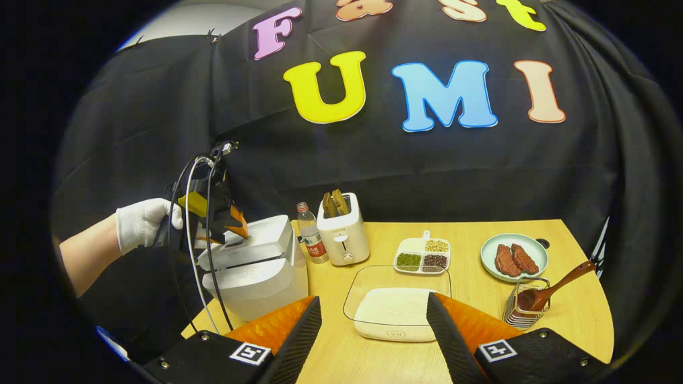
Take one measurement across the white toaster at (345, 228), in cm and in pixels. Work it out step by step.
Physical size ≈ 11.6 cm
Edges: (320, 235), (363, 224)
Size in the image = √((363 − 320)² + (235 − 224)²) = 44 px
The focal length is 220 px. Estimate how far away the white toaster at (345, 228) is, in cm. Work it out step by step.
Distance = focal length × physical size / size in the image = 220 × 11.6 / 44 = 58.0 cm
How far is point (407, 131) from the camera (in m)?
0.71
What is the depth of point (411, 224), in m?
0.77
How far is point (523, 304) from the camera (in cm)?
29.4
